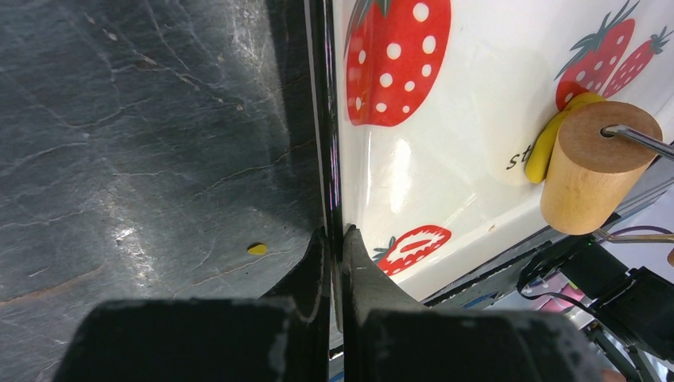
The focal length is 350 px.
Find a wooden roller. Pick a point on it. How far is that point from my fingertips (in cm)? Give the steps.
Where the fingertips would meet: at (338, 235), depth ≈ 14.9 cm
Wooden roller: at (600, 163), depth ≈ 16.3 cm
Ahead = object depth - fingertip depth = 16.3 - 14.9 = 1.4 cm
Right of the fingertips ≈ 12.6 cm
Down from the fingertips ≈ -3.2 cm
Total distance = √(ahead² + right² + down²) = √(1.4² + 12.6² + (-3.2)²) = 13.1 cm
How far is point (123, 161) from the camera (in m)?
0.09
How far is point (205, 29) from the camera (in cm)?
7.7
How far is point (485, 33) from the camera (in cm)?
11.9
